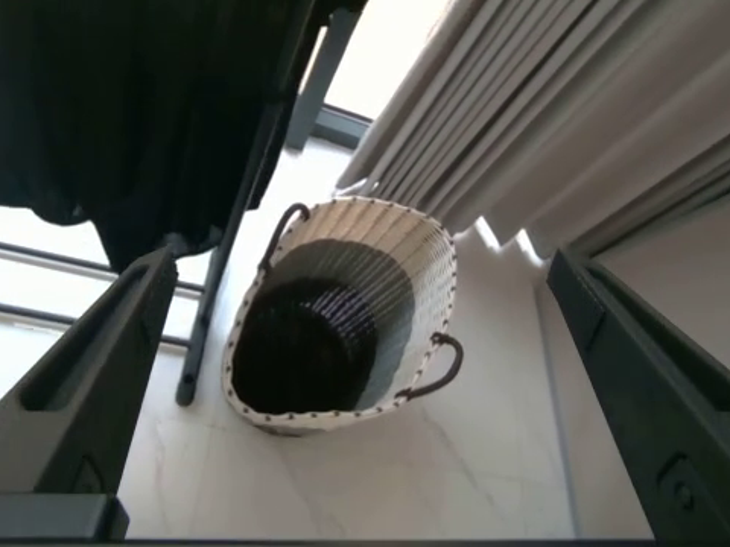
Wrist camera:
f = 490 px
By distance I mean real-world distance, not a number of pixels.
Distance (the spot at [303, 470], the spot at [479, 432]):
0.6m
farther one between the spot at [423, 196] and the spot at [175, 415]:
the spot at [423, 196]
the spot at [222, 486] z distance from camera:
1.3m
d(the spot at [222, 486], the spot at [311, 445]):
0.3m
camera depth of the spot at [479, 432]:
1.7m
Distance (the spot at [475, 506], the spot at [423, 196]):
1.0m
the spot at [475, 506] depth estimate:
1.5m
the spot at [303, 470] depth estimate:
1.4m
